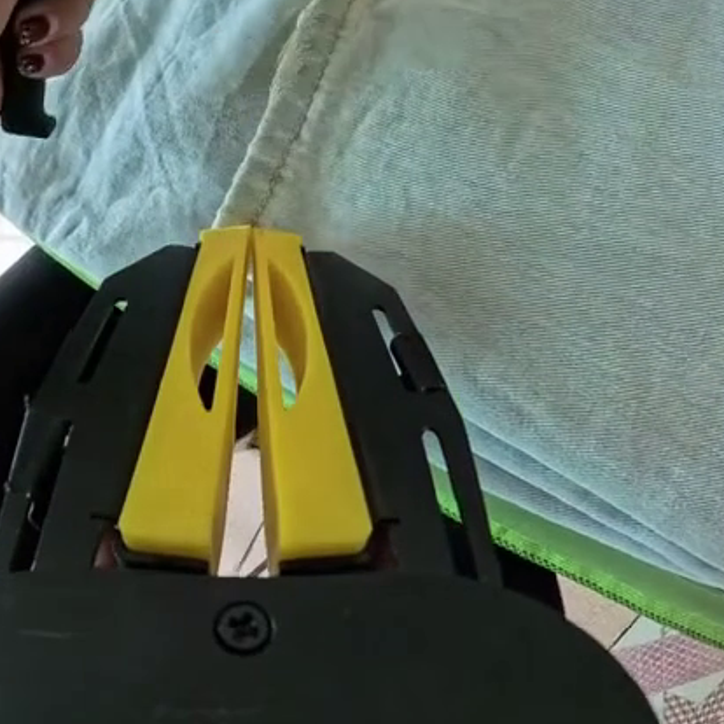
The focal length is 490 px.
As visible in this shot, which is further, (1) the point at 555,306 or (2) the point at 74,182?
(2) the point at 74,182

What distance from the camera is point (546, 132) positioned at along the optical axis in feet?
0.474

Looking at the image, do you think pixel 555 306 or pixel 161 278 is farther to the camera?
pixel 555 306

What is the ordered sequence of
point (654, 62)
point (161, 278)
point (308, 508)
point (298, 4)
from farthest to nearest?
point (298, 4) → point (654, 62) → point (161, 278) → point (308, 508)

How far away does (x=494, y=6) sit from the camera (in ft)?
0.470

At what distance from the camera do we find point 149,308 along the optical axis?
0.087 metres

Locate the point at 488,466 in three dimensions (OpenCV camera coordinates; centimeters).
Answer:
(4.2, 3.4, 16.2)

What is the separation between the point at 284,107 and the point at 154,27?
98mm

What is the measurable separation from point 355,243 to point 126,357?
102mm

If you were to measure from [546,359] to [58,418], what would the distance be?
132mm

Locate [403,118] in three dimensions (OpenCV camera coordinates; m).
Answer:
(0.017, -0.081, 0.155)

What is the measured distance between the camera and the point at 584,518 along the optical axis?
0.503ft

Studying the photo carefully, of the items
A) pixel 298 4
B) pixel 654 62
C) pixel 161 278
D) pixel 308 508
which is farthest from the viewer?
pixel 298 4

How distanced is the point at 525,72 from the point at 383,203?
0.066 metres

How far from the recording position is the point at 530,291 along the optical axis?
0.493ft

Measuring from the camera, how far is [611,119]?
0.138 m

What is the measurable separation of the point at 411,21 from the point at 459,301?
0.102 meters

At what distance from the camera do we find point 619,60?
0.441 feet

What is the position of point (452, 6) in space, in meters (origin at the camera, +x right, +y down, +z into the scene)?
(0.039, -0.123, 0.148)

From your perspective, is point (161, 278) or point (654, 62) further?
point (654, 62)

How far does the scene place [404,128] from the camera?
0.511ft

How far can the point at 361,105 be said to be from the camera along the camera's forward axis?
160 mm

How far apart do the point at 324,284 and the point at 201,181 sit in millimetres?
112
